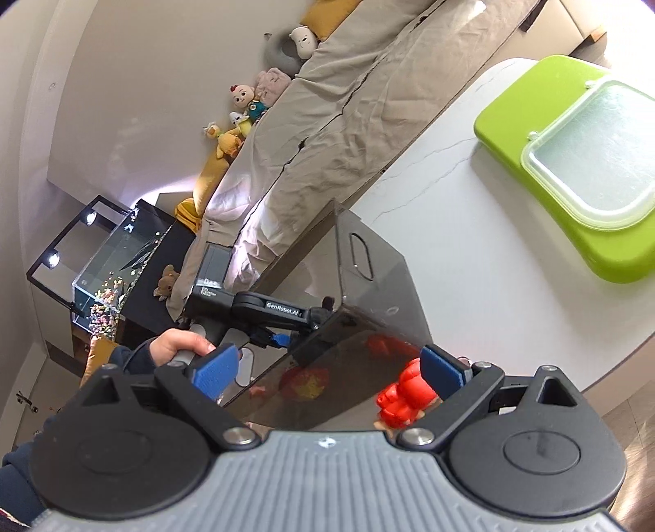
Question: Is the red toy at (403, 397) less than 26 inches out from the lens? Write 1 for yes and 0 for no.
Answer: 1

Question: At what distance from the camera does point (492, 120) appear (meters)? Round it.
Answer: 0.36

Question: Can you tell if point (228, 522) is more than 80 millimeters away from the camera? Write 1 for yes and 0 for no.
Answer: 0

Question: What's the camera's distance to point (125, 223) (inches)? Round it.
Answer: 70

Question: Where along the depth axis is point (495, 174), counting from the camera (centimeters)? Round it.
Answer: 35

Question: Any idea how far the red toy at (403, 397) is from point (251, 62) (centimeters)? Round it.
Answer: 178

